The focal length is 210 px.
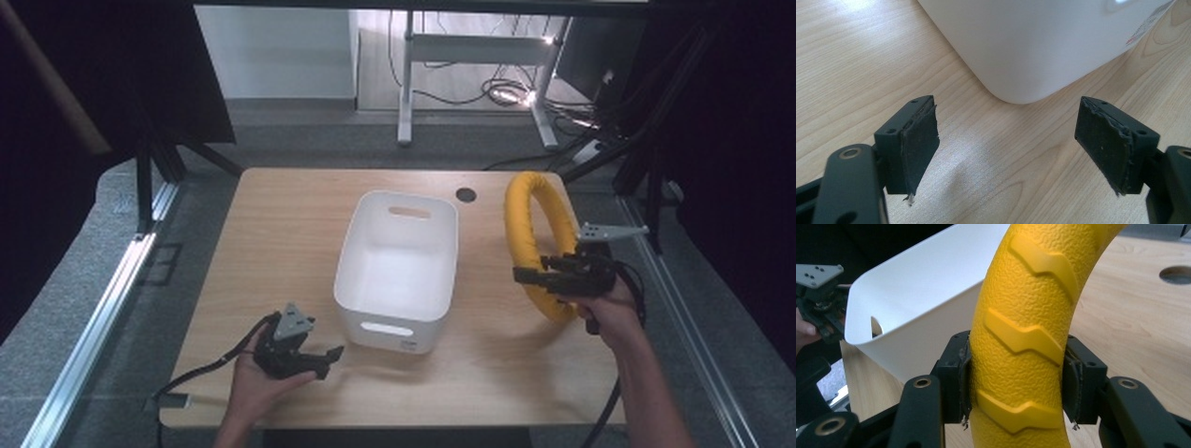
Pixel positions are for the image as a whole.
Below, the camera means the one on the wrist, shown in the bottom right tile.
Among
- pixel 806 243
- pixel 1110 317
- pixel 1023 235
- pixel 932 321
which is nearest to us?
pixel 1023 235

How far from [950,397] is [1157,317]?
0.312 m

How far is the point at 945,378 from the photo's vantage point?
72 millimetres

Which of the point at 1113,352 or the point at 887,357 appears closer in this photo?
the point at 887,357

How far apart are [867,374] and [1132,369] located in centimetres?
42.9

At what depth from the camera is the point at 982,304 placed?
75 mm

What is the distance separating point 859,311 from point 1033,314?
10.38 inches

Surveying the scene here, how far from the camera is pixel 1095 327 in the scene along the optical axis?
295 millimetres

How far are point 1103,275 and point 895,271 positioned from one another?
0.346m

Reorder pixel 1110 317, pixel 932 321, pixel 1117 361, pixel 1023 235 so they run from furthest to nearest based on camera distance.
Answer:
pixel 1110 317 → pixel 1117 361 → pixel 932 321 → pixel 1023 235

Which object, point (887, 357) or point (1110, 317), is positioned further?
point (1110, 317)

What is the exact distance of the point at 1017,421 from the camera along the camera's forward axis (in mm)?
69

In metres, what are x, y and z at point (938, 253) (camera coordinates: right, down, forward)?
(-0.089, -0.133, 0.332)

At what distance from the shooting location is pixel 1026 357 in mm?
69

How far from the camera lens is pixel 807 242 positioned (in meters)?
0.966

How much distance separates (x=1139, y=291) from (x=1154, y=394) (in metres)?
0.171

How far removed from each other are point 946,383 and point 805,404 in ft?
2.138

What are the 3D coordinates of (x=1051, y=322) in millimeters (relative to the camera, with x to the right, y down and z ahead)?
(19, -4, 68)

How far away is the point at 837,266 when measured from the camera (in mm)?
327

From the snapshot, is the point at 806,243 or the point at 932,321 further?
the point at 806,243

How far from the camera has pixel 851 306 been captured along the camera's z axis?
249 millimetres

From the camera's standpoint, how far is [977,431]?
79 millimetres

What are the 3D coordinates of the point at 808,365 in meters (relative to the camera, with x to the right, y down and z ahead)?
(-0.476, 0.076, 0.532)
